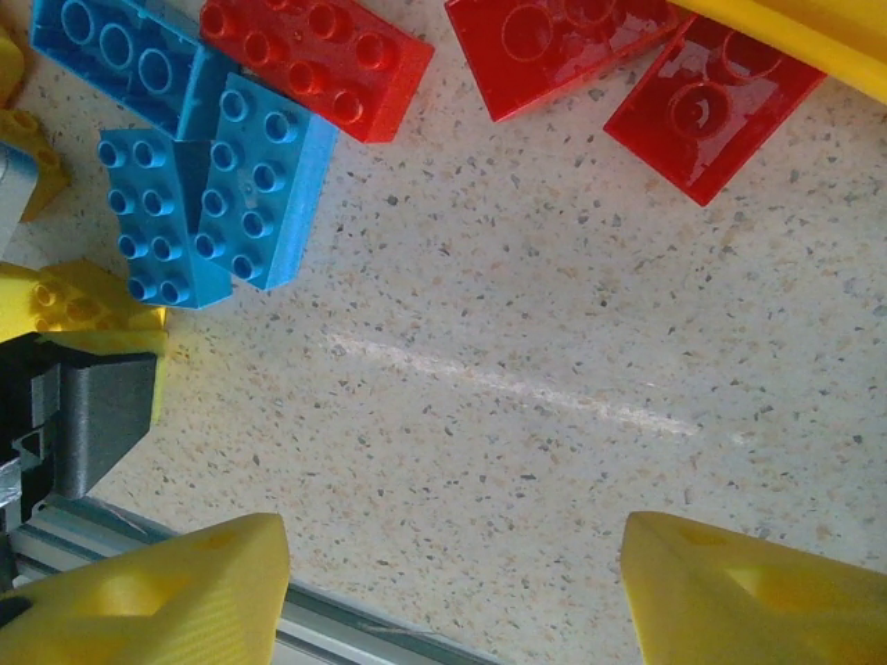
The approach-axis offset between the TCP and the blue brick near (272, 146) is 109 millimeters.
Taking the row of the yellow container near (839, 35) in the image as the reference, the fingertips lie below it.
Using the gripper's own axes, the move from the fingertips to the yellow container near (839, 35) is 75 millimeters to the right, 79 millimeters up and 52 millimeters forward.
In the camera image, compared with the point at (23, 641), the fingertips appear higher.
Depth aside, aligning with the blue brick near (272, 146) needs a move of 56 millimeters to the left and 51 millimeters up.
